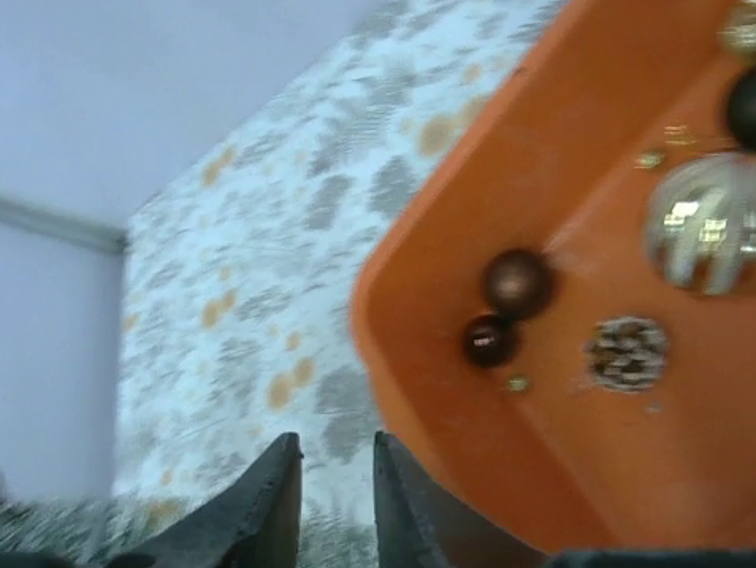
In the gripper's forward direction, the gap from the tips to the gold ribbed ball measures 161 mm.
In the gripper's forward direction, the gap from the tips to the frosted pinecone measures 149 mm.
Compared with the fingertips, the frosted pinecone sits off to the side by 161 mm to the right.
